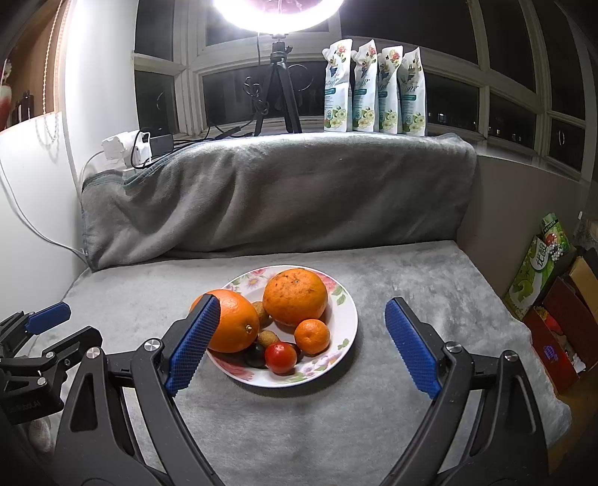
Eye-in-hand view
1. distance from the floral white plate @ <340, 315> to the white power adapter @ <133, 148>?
461 mm
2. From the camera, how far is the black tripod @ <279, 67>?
347 mm
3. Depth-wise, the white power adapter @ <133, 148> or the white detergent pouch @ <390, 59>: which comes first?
The white power adapter
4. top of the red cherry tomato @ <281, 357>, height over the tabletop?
44 mm
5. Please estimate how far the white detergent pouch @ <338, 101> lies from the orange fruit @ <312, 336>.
455 mm
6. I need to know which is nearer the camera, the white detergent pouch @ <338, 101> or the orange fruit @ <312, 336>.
The orange fruit
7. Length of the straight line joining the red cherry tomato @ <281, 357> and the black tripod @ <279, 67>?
456 mm
